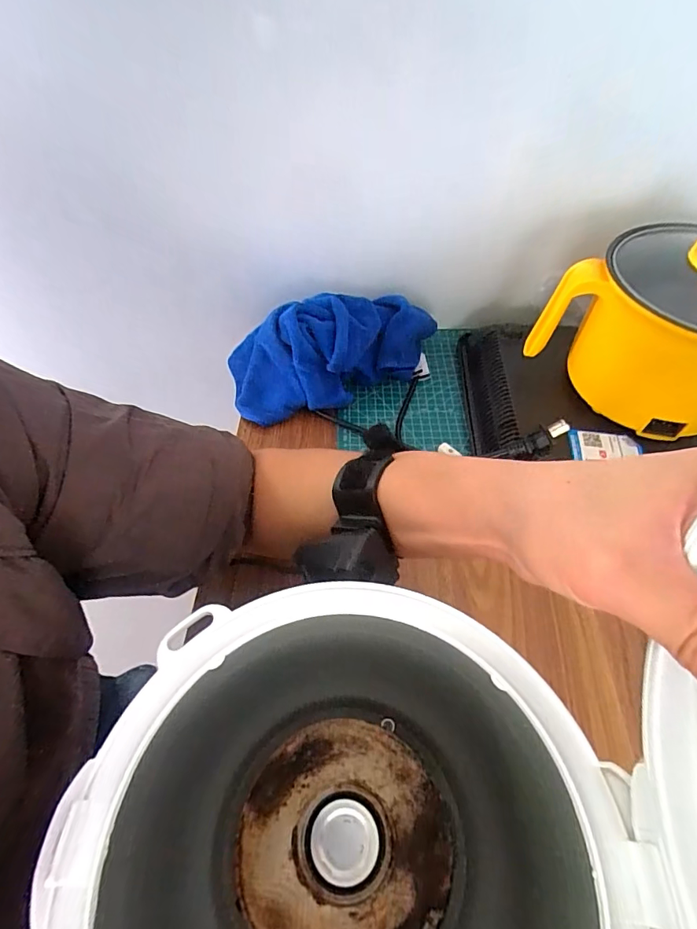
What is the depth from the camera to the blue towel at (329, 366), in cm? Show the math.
Edges: (230, 372), (436, 324)
Real span across the line of sight ≈ 24.1 cm
Span in the image = sqrt((436 - 230)^2 + (372 - 324)^2) = 212 px
Focal length ≈ 460 px
Depth = focal length * real span / span in the image = 460 * 24.1 / 212 = 52.3 cm
